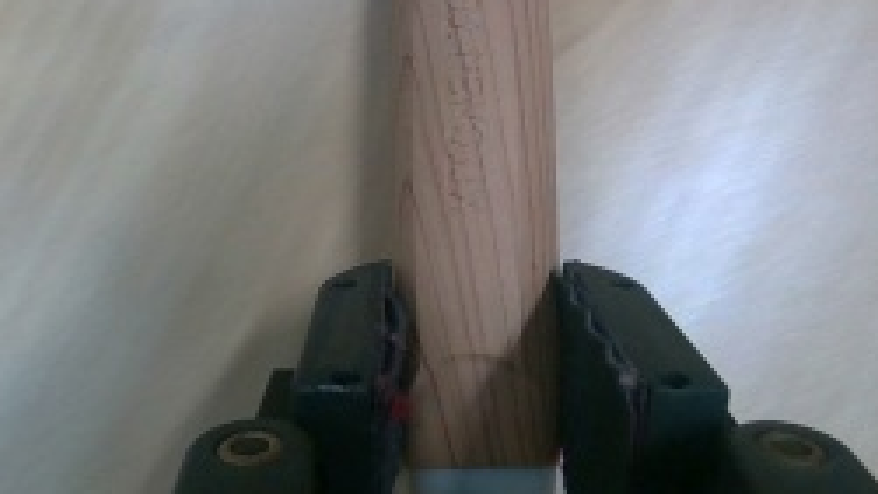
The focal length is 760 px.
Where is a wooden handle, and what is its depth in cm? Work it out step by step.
Location: (473, 127)
Endpoints: (400, 192), (554, 192)
Apparent size = 554 - 400 = 154 px
Real size ≈ 2.0 cm
Depth = focal length · real size / apparent size = 760 · 2.0 / 154 = 9.9 cm
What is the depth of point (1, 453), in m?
0.116
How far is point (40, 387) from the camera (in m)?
0.117
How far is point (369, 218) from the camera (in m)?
0.121
